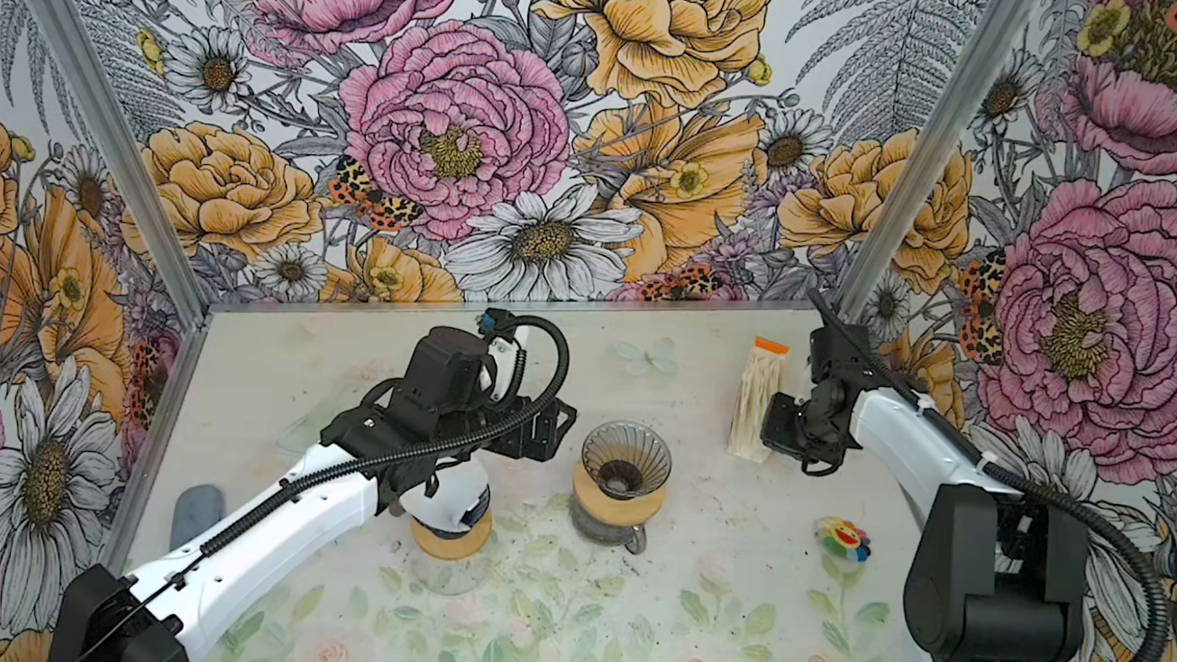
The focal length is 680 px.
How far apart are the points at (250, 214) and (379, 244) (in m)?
0.21
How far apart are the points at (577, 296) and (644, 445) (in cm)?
45.8
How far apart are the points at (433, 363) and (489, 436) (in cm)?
8.9
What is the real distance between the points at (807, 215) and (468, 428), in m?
0.79
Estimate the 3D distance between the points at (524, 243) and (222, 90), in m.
0.52
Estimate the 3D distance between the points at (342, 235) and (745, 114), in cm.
66.5
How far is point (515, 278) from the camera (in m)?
1.24
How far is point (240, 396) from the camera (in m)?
1.11
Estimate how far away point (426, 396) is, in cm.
59.7
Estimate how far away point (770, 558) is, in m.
0.94
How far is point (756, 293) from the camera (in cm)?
126.9
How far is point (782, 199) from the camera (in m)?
1.11
